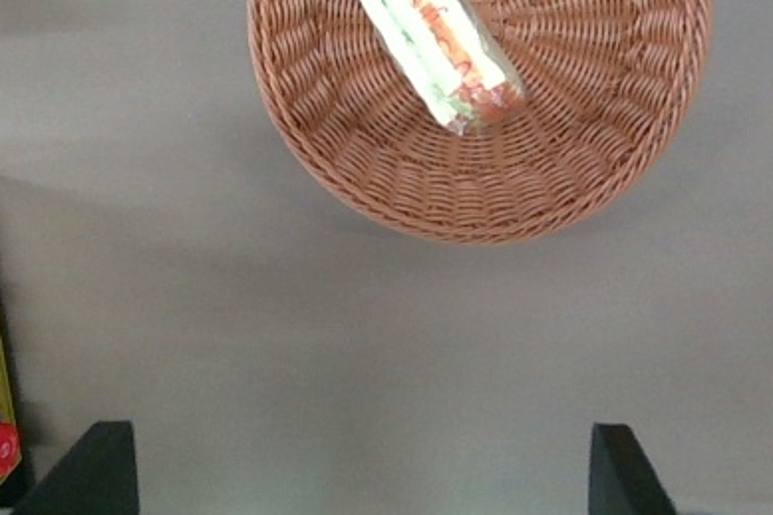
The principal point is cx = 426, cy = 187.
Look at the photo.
Find the displacement vector from the gripper fingertips to the sandwich, in inches, with components along the camera axes, x right, y down, z forward.

(0.6, -5.7, 11.2)

